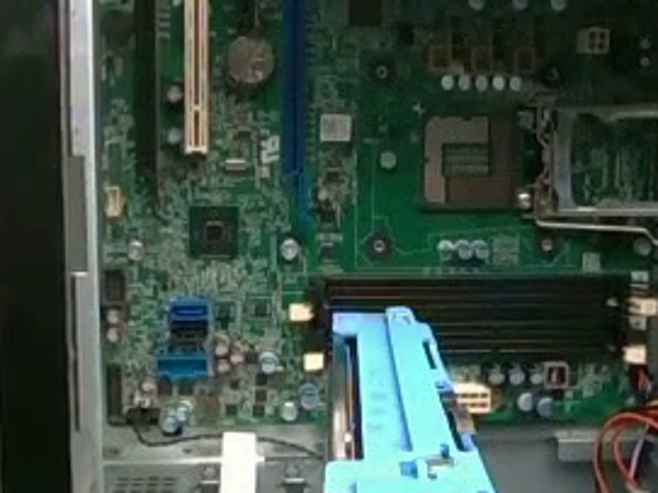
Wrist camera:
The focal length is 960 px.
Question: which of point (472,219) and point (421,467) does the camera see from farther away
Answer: point (472,219)

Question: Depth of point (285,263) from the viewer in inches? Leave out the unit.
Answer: 16.5

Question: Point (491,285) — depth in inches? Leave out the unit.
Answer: 16.6

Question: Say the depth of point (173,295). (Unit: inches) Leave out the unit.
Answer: 16.4

